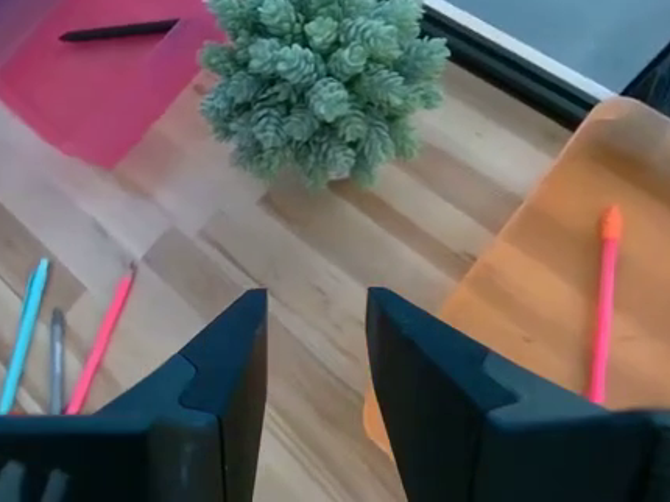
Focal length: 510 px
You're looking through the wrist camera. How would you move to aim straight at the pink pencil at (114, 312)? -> 13.4 cm left, 14.5 cm down
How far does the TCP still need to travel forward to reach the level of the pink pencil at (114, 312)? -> 24.2 cm
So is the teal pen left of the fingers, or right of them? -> Left
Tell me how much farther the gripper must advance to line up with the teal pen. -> 26.4 cm
